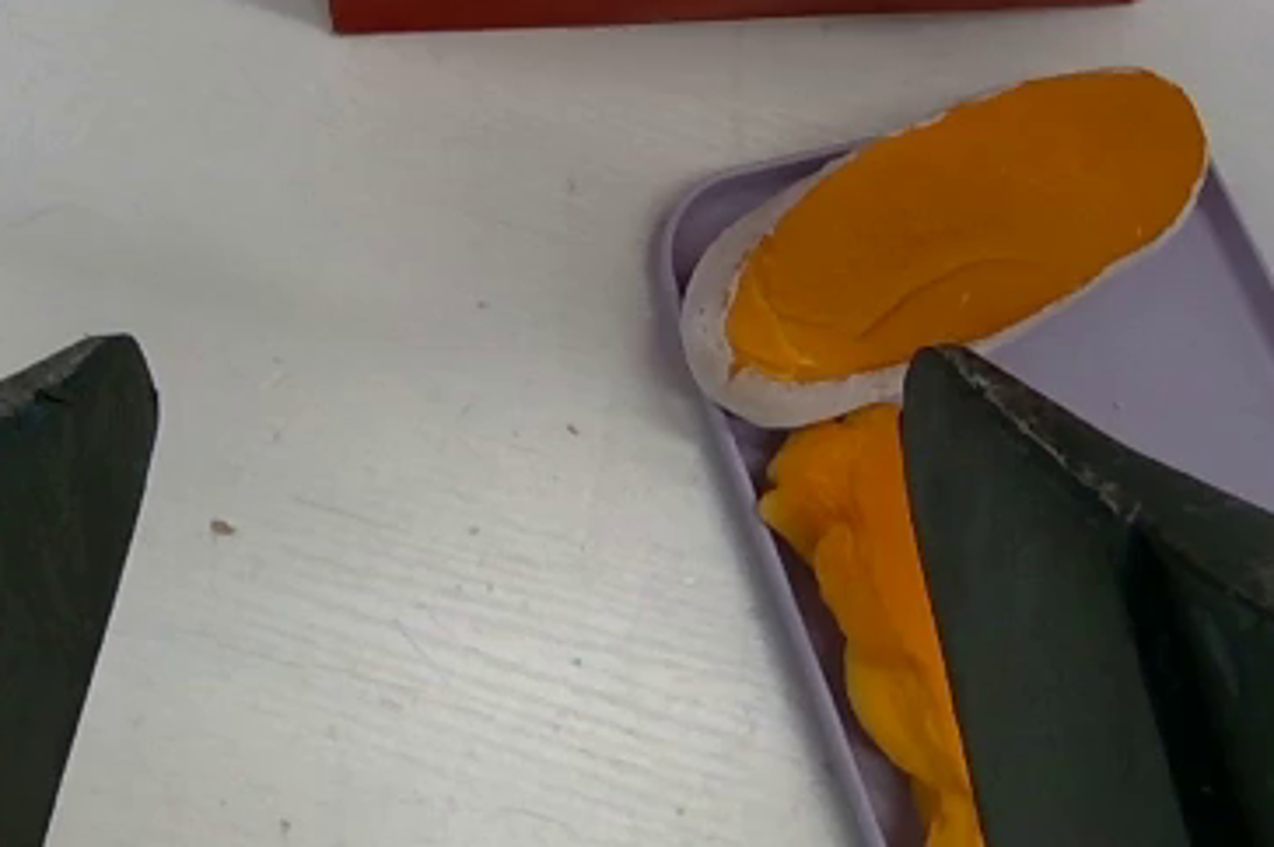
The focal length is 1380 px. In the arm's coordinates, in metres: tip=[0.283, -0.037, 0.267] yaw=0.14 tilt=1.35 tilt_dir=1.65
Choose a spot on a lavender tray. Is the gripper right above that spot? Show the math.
Lavender tray: at (1181, 355)
Where the gripper would land: (305, 680)
Offset right in the picture ≈ 0.290 m
Offset up in the picture ≈ 0.118 m
Picture right, in the arm's axes = (cos(yaw), sin(yaw)) = (cos(0.14), sin(0.14)) = (0.990, 0.140)
Picture up, in the arm's axes = (-sin(yaw), cos(yaw)) = (-0.140, 0.990)
Move = offset right × picture right + offset up × picture up = 0.290 × (0.990, 0.140) + 0.118 × (-0.140, 0.990) = (0.271, 0.157) m
Goal = tip + move = (0.283, -0.037) + (0.271, 0.157) = (0.554, 0.120) m
Distance to move = √(0.271² + 0.157²) = 0.313 m
Lined up (within 0.02 m)? 0.313 ≥ 0.02, so no
